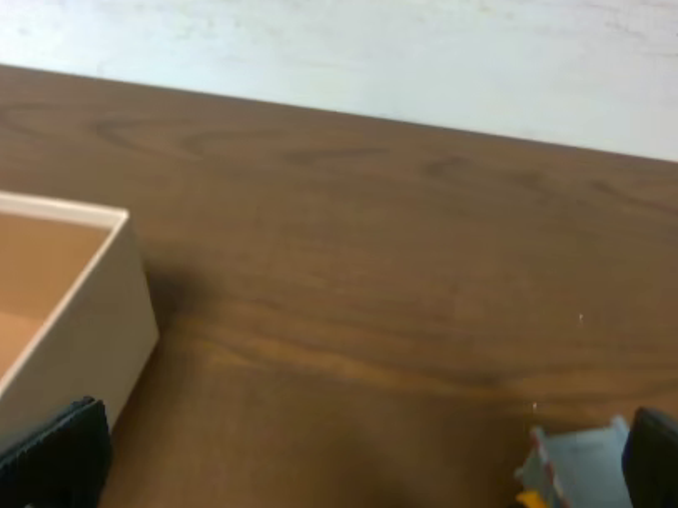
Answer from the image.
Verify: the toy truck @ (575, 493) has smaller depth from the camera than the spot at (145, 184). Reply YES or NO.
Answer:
YES
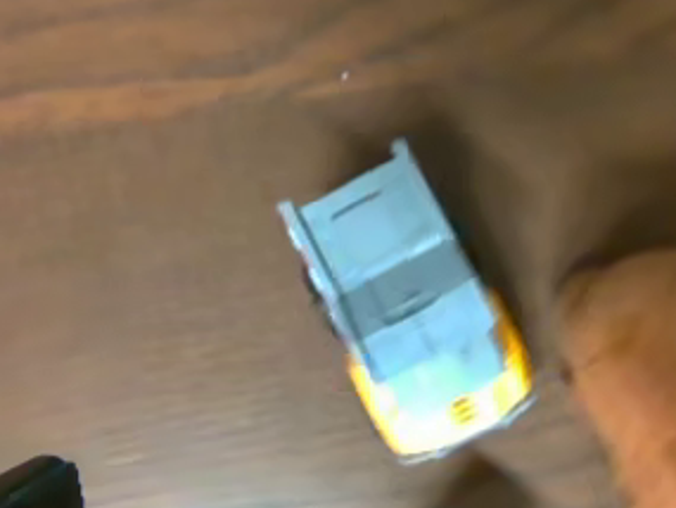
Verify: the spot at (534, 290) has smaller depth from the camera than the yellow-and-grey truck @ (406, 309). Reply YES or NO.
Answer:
NO
